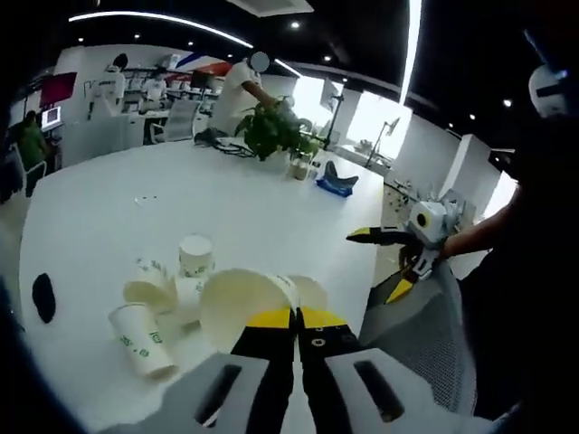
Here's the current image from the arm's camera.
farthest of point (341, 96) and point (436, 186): Point (436, 186).
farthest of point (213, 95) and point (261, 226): Point (213, 95).
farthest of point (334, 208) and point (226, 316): Point (334, 208).
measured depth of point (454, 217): 0.229 m.
